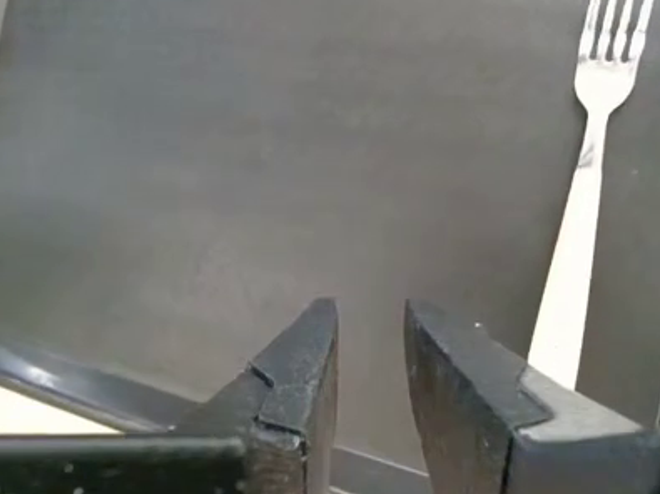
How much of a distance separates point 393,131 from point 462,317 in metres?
0.096

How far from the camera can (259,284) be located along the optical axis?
286 millimetres

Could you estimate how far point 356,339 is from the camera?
26.8 centimetres

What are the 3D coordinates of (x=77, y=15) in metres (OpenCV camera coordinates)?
(-0.161, -0.147, 0.336)

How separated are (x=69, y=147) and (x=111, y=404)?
158mm

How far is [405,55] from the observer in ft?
0.879

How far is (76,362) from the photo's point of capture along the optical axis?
0.319m

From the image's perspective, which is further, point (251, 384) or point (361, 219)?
point (361, 219)

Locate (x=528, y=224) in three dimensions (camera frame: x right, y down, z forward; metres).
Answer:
(0.090, -0.010, 0.246)

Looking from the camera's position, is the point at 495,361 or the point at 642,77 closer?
the point at 495,361

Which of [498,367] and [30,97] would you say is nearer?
[498,367]

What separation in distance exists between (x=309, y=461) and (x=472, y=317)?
0.198 m

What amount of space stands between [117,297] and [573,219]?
0.245 metres

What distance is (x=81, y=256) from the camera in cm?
32.3

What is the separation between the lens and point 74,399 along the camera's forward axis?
299mm

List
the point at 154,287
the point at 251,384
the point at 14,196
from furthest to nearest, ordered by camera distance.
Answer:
the point at 14,196 > the point at 154,287 > the point at 251,384

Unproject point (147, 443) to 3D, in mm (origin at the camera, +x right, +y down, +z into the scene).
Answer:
(-12, 13, 36)

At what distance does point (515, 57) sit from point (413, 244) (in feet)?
0.327

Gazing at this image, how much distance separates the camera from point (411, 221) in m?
0.262

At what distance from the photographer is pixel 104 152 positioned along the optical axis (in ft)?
1.059

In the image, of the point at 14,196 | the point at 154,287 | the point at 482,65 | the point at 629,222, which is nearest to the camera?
the point at 629,222

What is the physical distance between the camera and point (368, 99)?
27.3cm

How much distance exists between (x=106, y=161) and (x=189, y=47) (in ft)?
0.277
